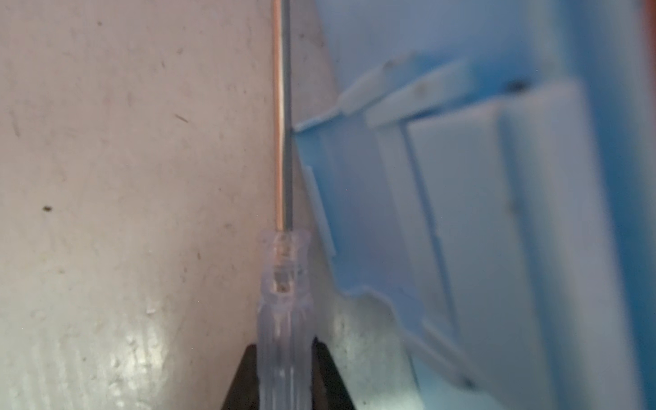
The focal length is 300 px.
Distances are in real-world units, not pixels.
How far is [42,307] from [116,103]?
0.060m

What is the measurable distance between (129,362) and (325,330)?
6.2 cm

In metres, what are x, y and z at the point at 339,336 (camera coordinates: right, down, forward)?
(0.003, 0.041, 0.104)

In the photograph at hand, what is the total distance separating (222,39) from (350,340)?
3.86 inches

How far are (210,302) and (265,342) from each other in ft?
0.067

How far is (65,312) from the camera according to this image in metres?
0.080

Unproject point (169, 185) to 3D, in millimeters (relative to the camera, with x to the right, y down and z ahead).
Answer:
(-48, -5, 84)

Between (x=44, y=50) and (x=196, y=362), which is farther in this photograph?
(x=196, y=362)

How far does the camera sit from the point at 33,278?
0.077 meters

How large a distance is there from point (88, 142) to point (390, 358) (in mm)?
115

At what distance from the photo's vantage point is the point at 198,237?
8.9 cm

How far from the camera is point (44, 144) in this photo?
0.073 m

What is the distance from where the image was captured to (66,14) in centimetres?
7.0

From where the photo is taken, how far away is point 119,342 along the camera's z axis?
0.283 ft

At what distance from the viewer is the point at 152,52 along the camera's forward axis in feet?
0.256

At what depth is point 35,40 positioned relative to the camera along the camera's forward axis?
6.9 centimetres

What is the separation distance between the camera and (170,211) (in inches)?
3.36

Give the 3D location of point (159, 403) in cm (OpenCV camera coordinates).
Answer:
(-5.4, 5.9, 9.2)

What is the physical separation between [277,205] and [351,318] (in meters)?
0.044
